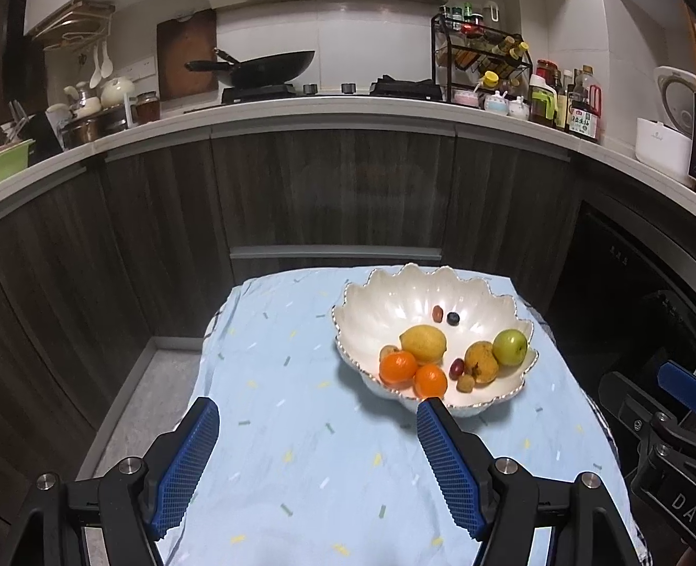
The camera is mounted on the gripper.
> Give an estimate of the distance between the green apple at pixel (510, 346) and the wok at pixel (264, 64). Measure in m. Answer in JSON.
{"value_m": 0.904}
> Give an estimate of the distance between the white scalloped bowl at pixel (374, 312) and the light blue cloth at pixel (301, 464). Measure in m. Answer in JSON.
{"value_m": 0.255}
> Give an estimate of the distance between the brownish pear at pixel (481, 361) and the lemon at pixel (422, 344). Measure in m. Answer in JSON.
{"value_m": 0.081}
> Give an estimate of the distance between pixel (438, 232) and pixel (202, 328). Measure in m. Answer in JSON.
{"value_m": 0.794}
> Give an estimate of the distance between pixel (522, 370) and pixel (456, 463). Measure in m. Answer in JSON.
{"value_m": 0.346}
> Give an estimate of the distance between pixel (147, 379) and pixel (90, 366). Measure in m. Answer in JSON.
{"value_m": 0.298}
> Less than 0.35 meters between the lens and the white scalloped bowl at pixel (374, 312)? Answer in JSON.
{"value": false}
